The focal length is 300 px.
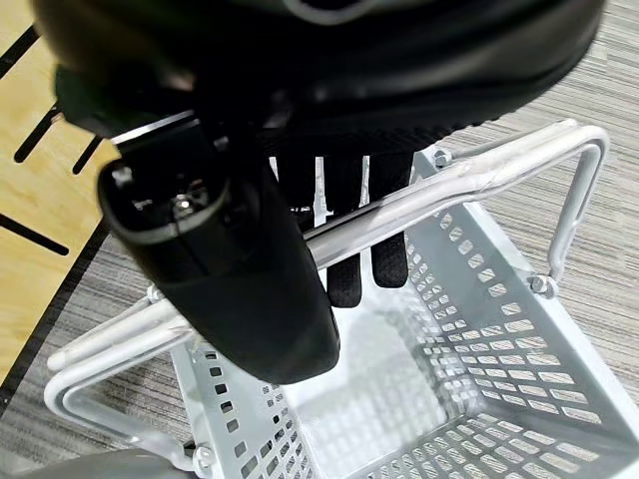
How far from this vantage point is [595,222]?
0.70m

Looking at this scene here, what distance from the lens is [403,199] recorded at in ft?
0.32

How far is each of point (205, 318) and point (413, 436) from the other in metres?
0.44

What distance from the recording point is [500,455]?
0.28 m

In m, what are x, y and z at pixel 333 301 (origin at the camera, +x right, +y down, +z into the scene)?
(0.007, 0.023, 0.132)

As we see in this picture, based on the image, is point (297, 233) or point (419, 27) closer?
point (419, 27)

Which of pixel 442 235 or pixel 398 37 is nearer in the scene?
pixel 398 37

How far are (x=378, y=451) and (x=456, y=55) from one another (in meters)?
0.47

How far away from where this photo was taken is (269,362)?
7.8 cm

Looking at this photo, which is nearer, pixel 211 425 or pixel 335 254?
pixel 335 254

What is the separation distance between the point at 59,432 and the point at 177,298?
0.72 m

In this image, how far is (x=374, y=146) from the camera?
0.07m

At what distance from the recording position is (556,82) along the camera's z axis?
2.53 inches

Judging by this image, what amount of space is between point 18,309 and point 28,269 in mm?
65

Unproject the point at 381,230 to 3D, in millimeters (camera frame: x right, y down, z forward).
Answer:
(20, -6, 96)

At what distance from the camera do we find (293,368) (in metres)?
0.08

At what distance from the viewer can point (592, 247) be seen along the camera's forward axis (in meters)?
0.67

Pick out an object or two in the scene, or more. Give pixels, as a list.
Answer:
- white basket (478, 339)
